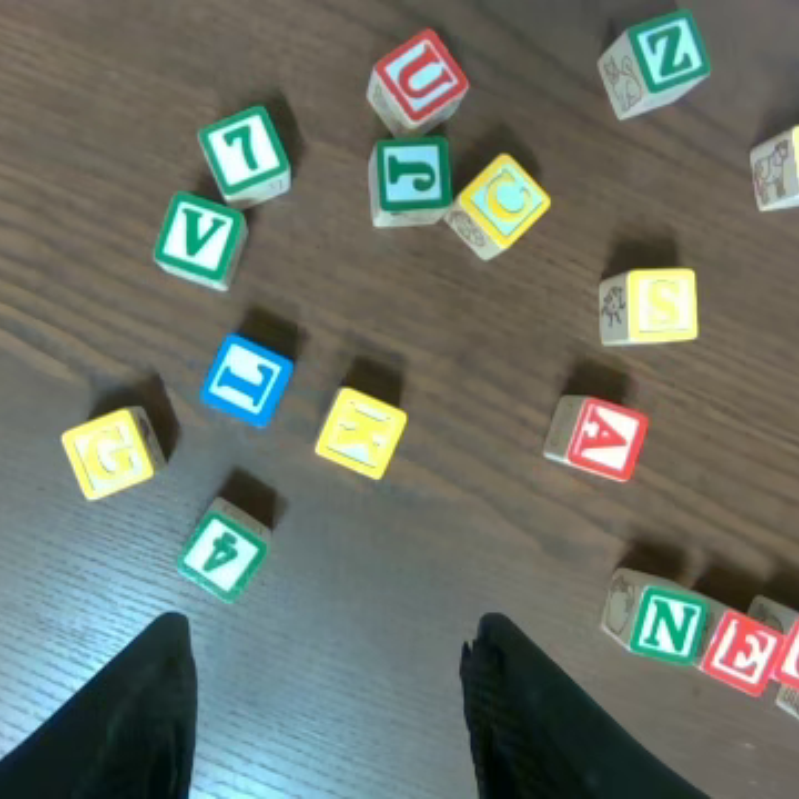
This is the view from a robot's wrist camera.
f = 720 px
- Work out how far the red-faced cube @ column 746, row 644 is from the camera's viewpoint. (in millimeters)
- Around 308 millimeters.
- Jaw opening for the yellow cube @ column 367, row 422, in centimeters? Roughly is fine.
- I'd put it at 3 centimeters.
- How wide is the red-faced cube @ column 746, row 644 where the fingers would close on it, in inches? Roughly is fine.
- Best guess: 1 inch.
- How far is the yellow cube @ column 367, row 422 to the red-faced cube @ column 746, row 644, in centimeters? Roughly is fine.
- About 19 centimeters, straight-line.
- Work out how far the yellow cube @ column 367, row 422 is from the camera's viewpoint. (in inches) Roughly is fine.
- 12 inches from the camera.
